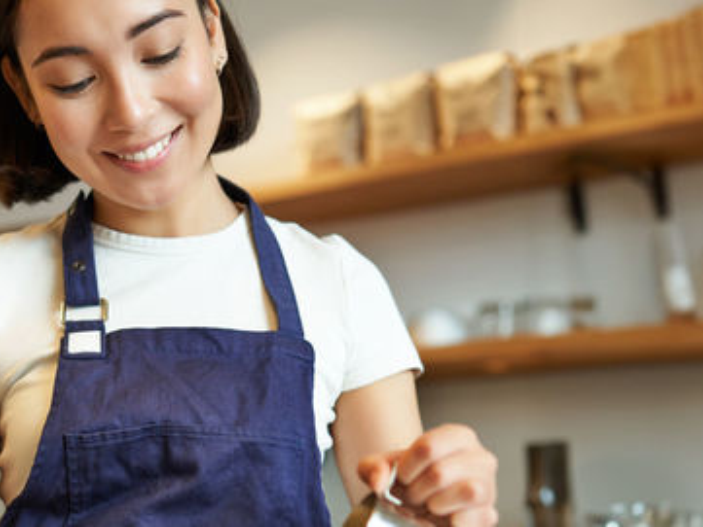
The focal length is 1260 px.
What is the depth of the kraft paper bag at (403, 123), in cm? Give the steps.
Edge pixels: (398, 78), (398, 160)
Actual size ≈ 19.7 cm
Size in pixels = 160 - 78 = 82 px
Distance from the camera = focal length * actual size / size in pixels = 1260 * 19.7 / 82 = 302.7 cm
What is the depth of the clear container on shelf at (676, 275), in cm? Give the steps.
Edge pixels: (667, 217), (682, 320)
Actual size ≈ 22.8 cm
Size in pixels = sqrt((682 - 667)^2 + (320 - 217)^2) = 104 px
Distance from the camera = focal length * actual size / size in pixels = 1260 * 22.8 / 104 = 276.2 cm
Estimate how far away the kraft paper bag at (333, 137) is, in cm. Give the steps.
Edge pixels: (328, 95), (328, 171)
Actual size ≈ 19.2 cm
Size in pixels = 171 - 95 = 76 px
Distance from the camera = focal length * actual size / size in pixels = 1260 * 19.2 / 76 = 318.3 cm
